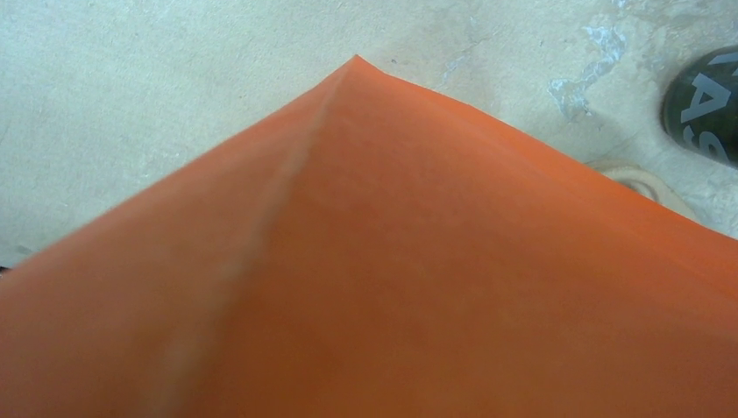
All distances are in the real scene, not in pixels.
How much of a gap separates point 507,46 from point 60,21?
0.26m

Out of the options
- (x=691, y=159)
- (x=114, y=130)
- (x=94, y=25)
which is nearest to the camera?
(x=94, y=25)

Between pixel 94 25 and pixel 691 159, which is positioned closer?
pixel 94 25

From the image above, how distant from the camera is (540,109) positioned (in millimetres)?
249

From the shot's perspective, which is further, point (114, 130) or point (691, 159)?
point (691, 159)

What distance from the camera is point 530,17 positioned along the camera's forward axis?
22.9cm

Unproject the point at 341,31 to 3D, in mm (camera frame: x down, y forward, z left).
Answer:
(-106, 229, 16)

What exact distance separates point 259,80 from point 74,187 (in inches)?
5.73

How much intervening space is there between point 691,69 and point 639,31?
39 mm

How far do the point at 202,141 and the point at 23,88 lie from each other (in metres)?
0.11

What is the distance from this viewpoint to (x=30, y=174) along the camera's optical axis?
0.25 meters

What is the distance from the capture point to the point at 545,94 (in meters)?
0.25

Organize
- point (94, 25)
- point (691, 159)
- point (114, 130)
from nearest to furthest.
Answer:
point (94, 25) → point (114, 130) → point (691, 159)

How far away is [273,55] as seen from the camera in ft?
0.76

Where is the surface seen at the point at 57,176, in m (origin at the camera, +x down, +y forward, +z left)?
(-0.021, 0.253, 0.205)

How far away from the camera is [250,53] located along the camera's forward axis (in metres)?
0.23

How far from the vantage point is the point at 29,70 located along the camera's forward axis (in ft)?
0.76

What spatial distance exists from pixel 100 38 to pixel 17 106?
0.07 meters

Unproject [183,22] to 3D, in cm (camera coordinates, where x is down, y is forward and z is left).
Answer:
(-10.9, 22.4, 10.8)

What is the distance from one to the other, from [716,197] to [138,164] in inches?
16.23

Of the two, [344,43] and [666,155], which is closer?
[344,43]

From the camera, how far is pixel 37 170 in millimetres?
251

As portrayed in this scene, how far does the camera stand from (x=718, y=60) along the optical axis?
21.2 cm
